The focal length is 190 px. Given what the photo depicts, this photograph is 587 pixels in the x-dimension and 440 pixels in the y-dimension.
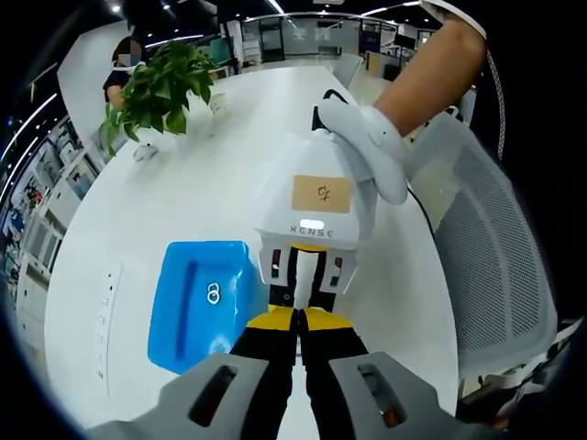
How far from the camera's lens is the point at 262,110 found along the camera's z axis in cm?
58.9

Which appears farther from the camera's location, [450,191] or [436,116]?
[450,191]

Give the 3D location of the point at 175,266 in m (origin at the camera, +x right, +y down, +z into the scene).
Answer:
(-0.171, 0.064, 0.227)

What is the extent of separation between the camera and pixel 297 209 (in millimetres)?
87

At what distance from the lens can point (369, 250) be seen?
0.261m

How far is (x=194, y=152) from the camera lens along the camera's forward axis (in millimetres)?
459

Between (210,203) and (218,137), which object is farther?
(218,137)

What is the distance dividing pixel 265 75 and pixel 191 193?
45.42 inches

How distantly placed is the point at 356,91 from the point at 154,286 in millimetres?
3785

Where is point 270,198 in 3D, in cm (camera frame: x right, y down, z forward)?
(-1.3, -1.0, 9.0)

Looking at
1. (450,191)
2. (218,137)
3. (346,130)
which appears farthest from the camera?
(218,137)

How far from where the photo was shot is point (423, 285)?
0.219m

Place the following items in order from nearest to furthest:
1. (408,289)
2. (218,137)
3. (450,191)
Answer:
(408,289) → (450,191) → (218,137)

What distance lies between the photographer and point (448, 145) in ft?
0.884

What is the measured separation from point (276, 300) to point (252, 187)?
9.37 inches

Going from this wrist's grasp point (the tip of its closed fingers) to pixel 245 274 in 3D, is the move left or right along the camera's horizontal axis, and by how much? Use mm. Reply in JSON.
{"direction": "left", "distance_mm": 64}

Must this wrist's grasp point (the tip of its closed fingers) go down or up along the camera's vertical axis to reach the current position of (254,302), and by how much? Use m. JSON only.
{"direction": "down", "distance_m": 0.047}

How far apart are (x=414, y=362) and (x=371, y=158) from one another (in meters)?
0.246

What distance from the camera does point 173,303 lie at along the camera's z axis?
8.09 inches

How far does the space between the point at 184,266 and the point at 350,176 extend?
26.5 centimetres

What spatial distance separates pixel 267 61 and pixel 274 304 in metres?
6.772

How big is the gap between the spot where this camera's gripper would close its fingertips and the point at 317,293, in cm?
5.1

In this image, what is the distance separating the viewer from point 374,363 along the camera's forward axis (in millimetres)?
49

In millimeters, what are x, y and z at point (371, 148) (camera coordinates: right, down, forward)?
(33, -32, 78)

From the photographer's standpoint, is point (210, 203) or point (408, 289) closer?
point (408, 289)

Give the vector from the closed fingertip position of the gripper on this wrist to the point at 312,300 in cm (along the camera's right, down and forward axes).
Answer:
(1.0, 1.4, 5.0)

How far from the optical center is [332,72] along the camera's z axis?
1.014m
